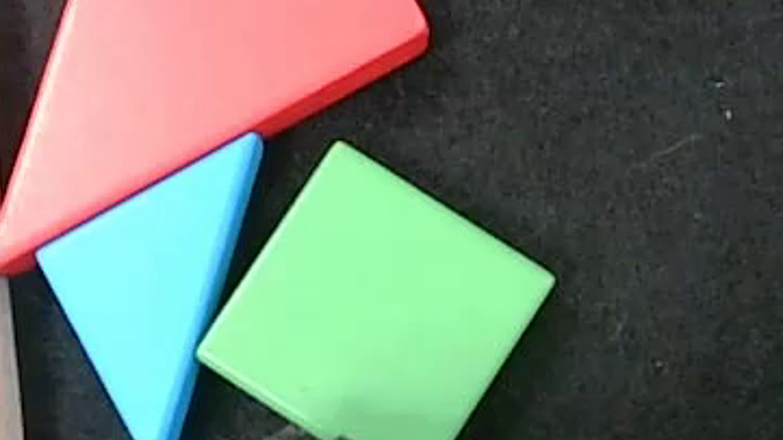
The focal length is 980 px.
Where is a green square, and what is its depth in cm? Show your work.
Position in the image: (378, 313)
Edges: (264, 247), (484, 387)
Span in pixels = √((484 - 264)² + (387 - 247)²) = 261 px
Actual span ≈ 3.4 cm
Depth = focal length × actual span / span in pixels = 980 × 3.4 / 261 = 12.8 cm
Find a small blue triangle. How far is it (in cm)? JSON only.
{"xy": [137, 274], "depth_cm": 13.0}
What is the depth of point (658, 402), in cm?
13.7
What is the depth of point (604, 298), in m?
0.138
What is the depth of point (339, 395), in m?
0.127
